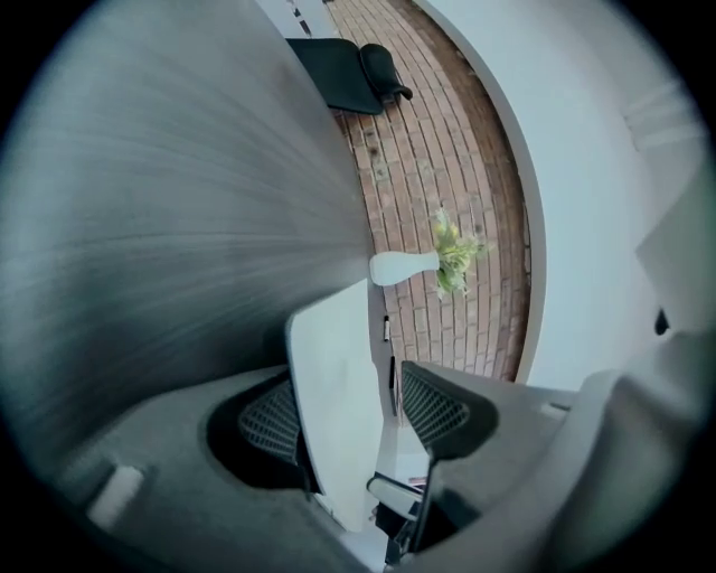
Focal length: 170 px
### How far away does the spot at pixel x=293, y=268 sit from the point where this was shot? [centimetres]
It's 13.1 centimetres away.

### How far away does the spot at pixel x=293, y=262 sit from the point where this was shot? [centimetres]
It's 13.2 centimetres away.

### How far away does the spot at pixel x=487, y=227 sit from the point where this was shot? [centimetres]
It's 58.1 centimetres away.

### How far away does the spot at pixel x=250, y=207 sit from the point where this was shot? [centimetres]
It's 9.0 centimetres away.

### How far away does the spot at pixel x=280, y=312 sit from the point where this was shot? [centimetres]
It's 10.8 centimetres away.

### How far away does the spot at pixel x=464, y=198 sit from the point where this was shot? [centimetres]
It's 57.4 centimetres away.

